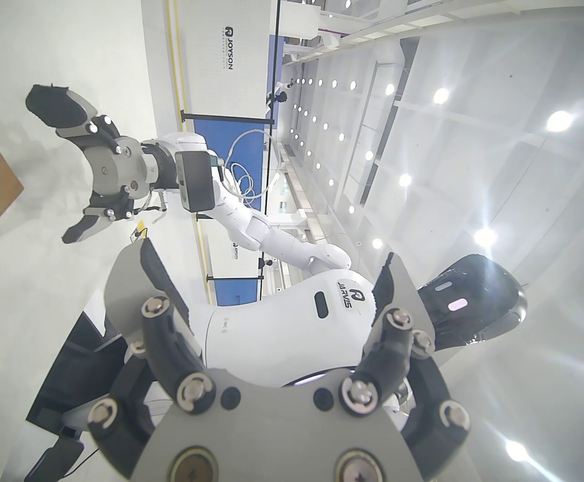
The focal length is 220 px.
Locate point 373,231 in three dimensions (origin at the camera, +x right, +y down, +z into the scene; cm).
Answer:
(255.0, -36.7, 586.5)

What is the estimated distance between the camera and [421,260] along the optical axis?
15.259 feet

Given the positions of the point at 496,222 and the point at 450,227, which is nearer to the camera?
the point at 496,222

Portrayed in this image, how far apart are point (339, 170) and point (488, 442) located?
675.6 cm

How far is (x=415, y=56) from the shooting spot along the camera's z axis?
4.416m

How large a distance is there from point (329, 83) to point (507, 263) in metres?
6.951

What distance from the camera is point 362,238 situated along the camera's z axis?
6231 millimetres

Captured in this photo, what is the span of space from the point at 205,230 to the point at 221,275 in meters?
1.056

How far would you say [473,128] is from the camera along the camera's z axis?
3.629 m

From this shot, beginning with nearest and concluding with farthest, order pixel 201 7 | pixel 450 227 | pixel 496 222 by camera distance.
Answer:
1. pixel 201 7
2. pixel 496 222
3. pixel 450 227

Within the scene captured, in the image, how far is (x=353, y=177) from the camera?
21.146 feet

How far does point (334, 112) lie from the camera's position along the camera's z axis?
22.607ft

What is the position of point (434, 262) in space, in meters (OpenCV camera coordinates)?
(3.198, 0.358, 4.385)

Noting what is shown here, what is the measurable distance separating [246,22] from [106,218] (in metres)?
3.051

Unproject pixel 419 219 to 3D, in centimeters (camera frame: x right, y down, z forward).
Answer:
(308.4, -55.7, 468.8)

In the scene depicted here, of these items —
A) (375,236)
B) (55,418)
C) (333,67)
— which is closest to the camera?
(55,418)

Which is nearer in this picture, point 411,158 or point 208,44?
point 208,44

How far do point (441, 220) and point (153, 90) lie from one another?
16.660ft

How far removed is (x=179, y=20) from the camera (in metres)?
2.132

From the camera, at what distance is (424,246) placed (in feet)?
15.076

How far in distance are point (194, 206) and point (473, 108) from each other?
539.7cm

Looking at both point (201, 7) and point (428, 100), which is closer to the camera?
point (201, 7)

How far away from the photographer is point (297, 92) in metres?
7.602
